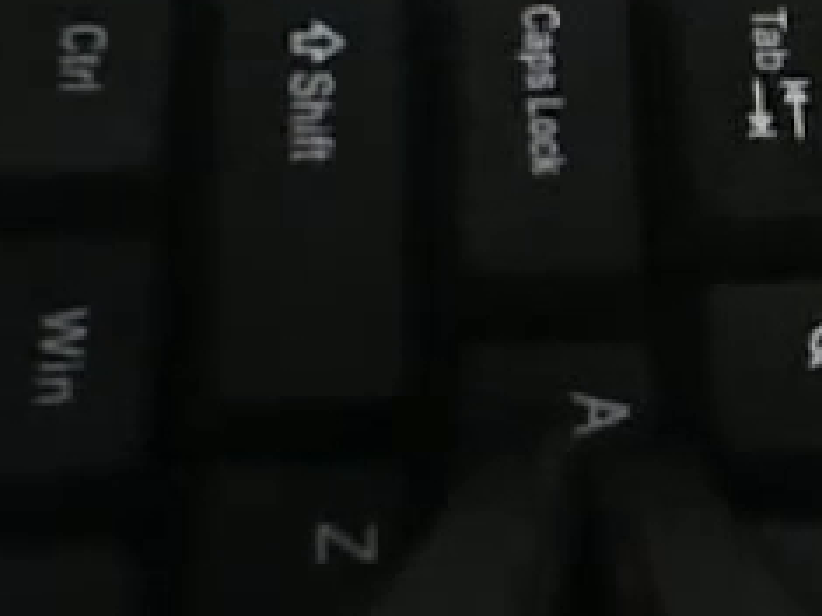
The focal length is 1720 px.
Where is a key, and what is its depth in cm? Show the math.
Pixel: (50, 341)
Endpoints: (43, 243), (43, 477)
Span in pixels = 477 - 243 = 234 px
Physical span ~ 1.8 cm
Depth = focal length * physical span / span in pixels = 1720 * 1.8 / 234 = 13.2 cm
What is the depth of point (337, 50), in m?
0.14
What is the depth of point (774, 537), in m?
0.13
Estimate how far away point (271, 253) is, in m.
0.13
